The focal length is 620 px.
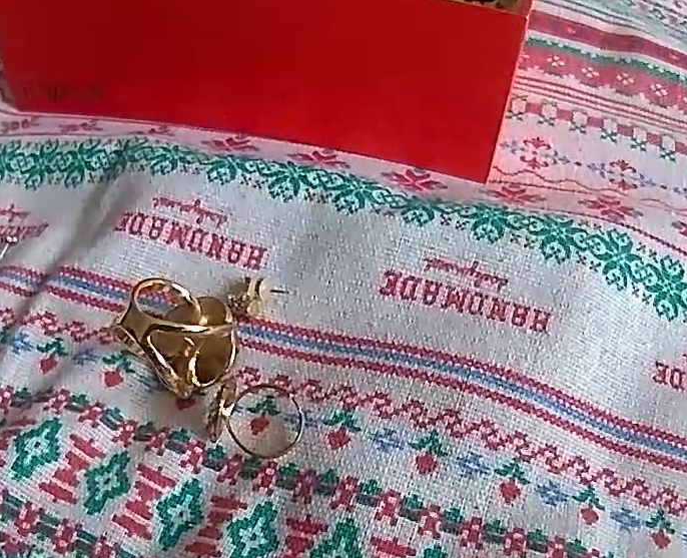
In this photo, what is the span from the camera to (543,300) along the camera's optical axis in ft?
0.477

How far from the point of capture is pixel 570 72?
23.5cm

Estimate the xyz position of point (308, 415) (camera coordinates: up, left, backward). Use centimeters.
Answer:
(-3.0, 0.8, -13.3)

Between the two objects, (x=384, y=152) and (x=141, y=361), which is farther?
(x=384, y=152)

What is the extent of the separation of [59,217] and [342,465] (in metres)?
0.114

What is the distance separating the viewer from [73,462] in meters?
0.120

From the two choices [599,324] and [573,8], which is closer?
[599,324]

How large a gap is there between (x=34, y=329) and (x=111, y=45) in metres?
0.099

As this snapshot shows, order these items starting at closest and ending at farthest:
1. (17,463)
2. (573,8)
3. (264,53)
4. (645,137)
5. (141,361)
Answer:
(17,463) < (141,361) < (264,53) < (645,137) < (573,8)

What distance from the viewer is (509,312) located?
0.145 meters

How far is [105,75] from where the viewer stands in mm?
195

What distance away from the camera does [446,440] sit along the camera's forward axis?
0.419 ft

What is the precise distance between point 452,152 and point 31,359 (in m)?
0.130

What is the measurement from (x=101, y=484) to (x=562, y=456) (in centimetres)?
10.2

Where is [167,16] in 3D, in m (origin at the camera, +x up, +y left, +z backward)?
(0.082, 0.052, -0.171)

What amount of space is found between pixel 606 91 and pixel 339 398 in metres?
0.177

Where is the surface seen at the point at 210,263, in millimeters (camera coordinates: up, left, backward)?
(5, 34, -159)

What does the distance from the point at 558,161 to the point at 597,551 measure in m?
0.130

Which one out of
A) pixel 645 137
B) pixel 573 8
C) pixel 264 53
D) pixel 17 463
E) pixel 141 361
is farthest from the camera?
pixel 573 8

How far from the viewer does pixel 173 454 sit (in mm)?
126

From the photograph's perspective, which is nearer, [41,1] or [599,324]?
[599,324]

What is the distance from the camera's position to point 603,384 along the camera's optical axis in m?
0.137

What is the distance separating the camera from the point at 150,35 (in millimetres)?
178
